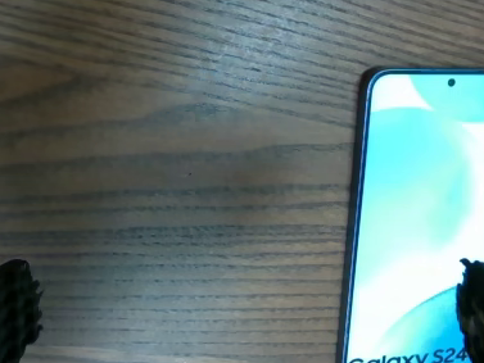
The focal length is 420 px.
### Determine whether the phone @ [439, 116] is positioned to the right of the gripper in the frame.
yep

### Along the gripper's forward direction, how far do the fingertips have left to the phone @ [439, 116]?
about 9 cm

